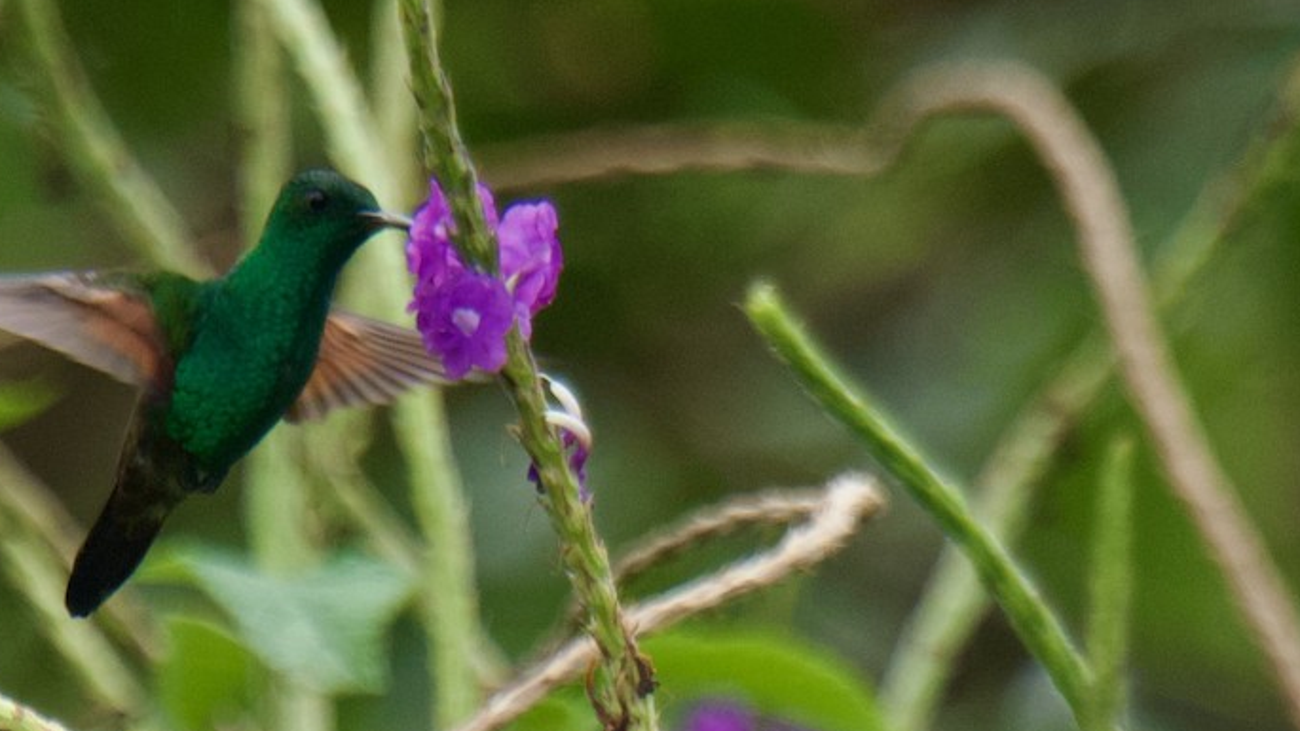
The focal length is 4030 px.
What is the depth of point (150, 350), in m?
0.766
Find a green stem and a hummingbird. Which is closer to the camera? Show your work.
Green stem: at (1078, 397), depth ≈ 86.5 cm
Hummingbird: at (211, 357), depth ≈ 72.7 cm
Compare the depths: 72.7 < 86.5
Closer to the camera: hummingbird
